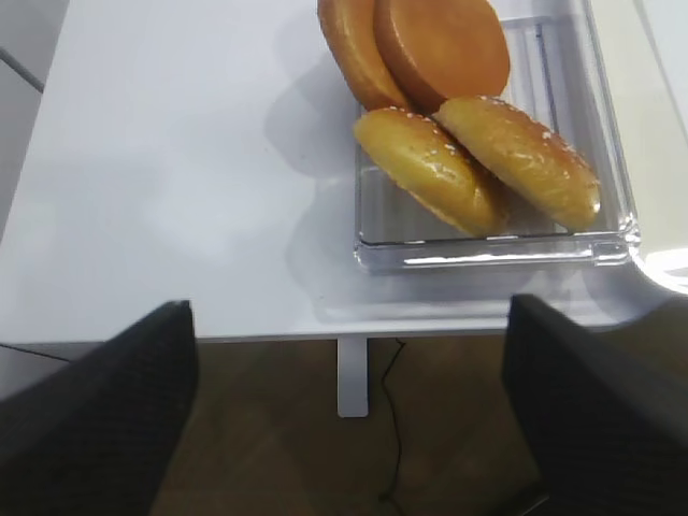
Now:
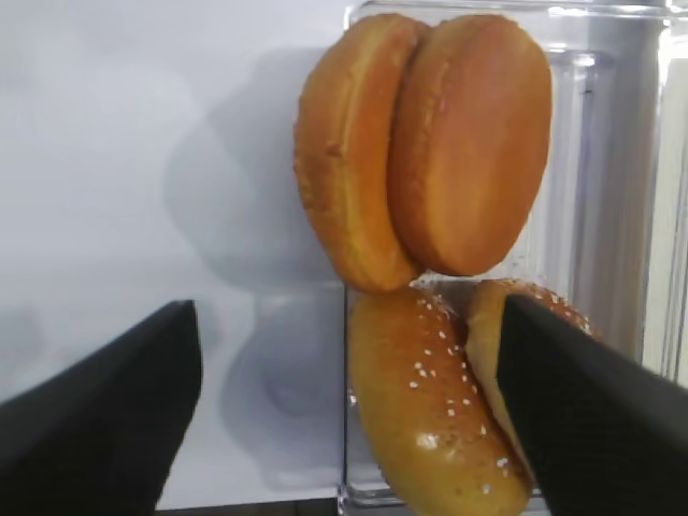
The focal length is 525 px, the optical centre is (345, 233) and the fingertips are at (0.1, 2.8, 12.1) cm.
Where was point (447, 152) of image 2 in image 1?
[404, 5]
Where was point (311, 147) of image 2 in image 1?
out of view
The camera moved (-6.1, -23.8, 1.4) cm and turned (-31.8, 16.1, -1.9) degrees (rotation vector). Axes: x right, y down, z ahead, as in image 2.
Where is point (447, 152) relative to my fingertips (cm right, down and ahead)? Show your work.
Same point in image 1: (404, 5)
Lens distortion: small
Without the rotation = (404, 5) rotated by (31.8, -16.1, 1.9) degrees = (260, -529)
Disparity in y = -529 − 152 = -681 px
Pixels from centre = -529 − 233 = -762 px
Depth = (focal length × move down − pixels from centre × move ahead) ÷ disparity = (525 × (-23.8) − (-762) × 1.4) ÷ (-681) = (-12495 − (-1066.8)) ÷ (-681) = -11428.2 ÷ (-681) = 16.8 cm
Right of the camera = (x − centre x) × depth ÷ focal length = (447 − 345) × 16.8 ÷ 525 = 3.3 cm
Down from the camera = (y − centre y) × depth ÷ focal length = (152 − 233) × 16.8 ÷ 525 = -2.6 cm
From the fingertips = (right, down, depth) − fingertips = (3.3, -2.6, 16.8) − (0.1, 2.8, 12.1) = (3.2, -5.4, 4.7) cm
Between the fingers? no
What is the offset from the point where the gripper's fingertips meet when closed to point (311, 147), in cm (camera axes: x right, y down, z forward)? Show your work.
Same point in image 1: out of view, so can't triangulate
Depth by eye ≈ 15.2 cm
Right of the camera = (x − centre x) × depth ÷ focal length = (311 − 345) × 15.2 ÷ 525 = -1.0 cm
Down from the camera = (y − centre y) × depth ÷ focal length = (147 − 233) × 15.2 ÷ 525 = -2.5 cm
From the fingertips = (right, down, depth) − fingertips = (-1.0, -2.5, 15.2) − (0.1, 2.8, 12.1) = (-1.1, -5.3, 3.1) cm
Between the fingers? no
